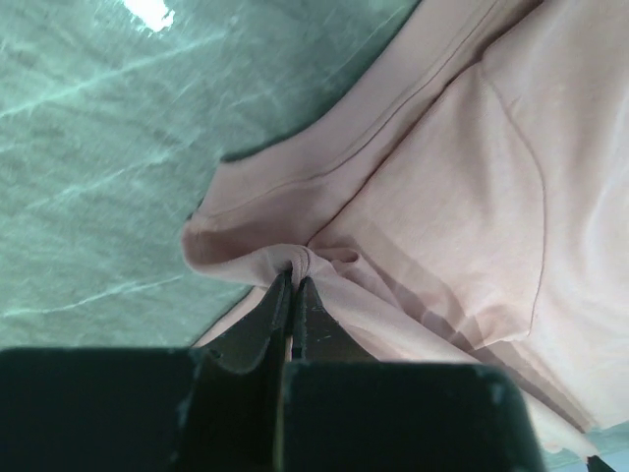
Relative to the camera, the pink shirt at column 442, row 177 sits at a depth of 7.2 in.
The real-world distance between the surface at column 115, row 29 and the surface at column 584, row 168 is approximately 8.2 in.
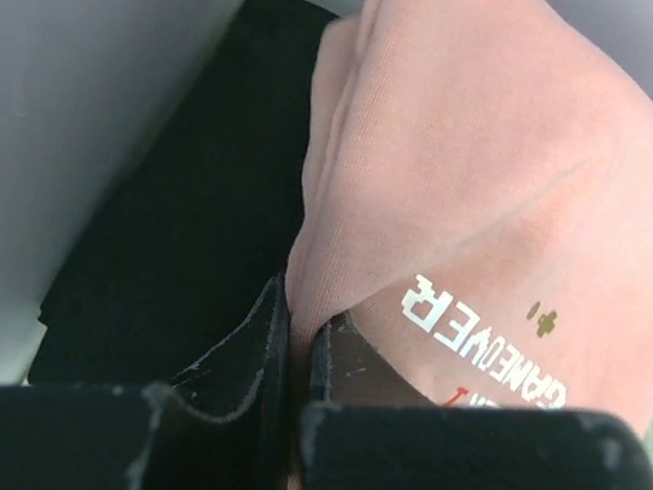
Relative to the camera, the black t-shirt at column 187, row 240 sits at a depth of 9.7 in.
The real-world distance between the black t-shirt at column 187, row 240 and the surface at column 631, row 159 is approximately 7.1 in.
